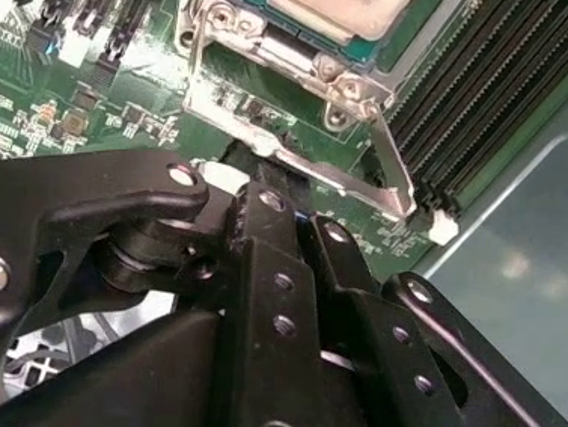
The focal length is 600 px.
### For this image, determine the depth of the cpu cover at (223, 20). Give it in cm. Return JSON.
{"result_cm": 17.4}

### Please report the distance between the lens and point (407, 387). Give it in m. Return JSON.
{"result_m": 0.085}

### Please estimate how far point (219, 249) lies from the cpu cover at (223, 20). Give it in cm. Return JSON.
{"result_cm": 8.7}

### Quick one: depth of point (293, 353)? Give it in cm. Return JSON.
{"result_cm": 7.9}

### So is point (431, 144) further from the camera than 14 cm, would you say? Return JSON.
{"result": true}

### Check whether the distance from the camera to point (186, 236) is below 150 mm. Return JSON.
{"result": true}

